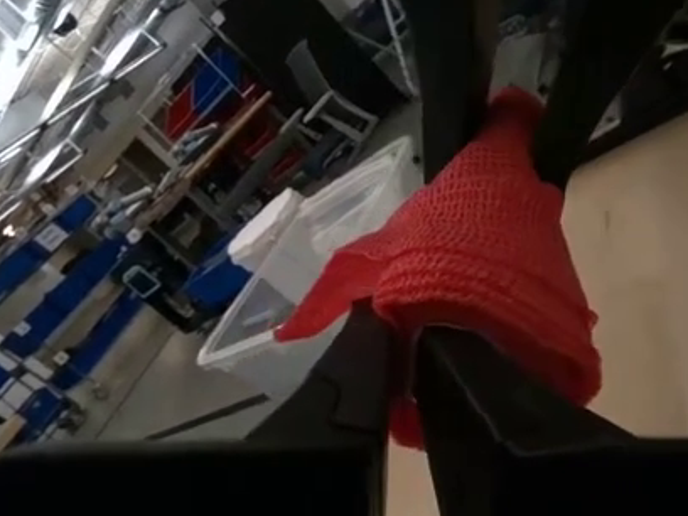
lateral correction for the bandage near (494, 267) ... Right.
